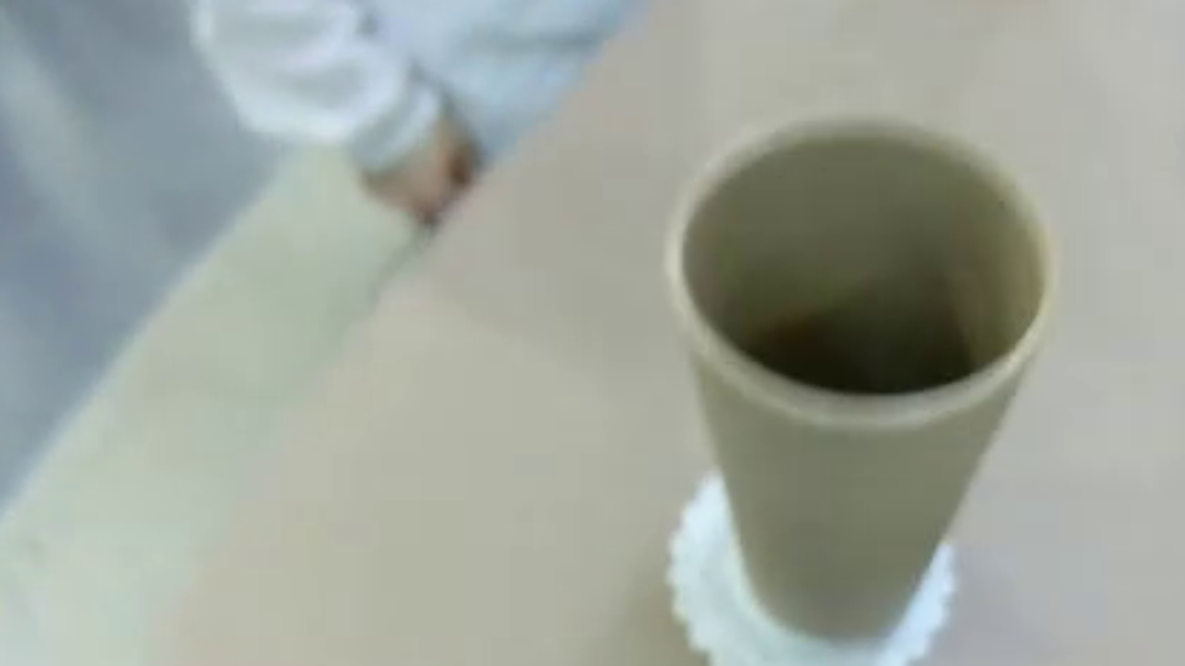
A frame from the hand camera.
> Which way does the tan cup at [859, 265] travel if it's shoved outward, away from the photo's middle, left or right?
right
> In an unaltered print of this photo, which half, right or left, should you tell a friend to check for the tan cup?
right
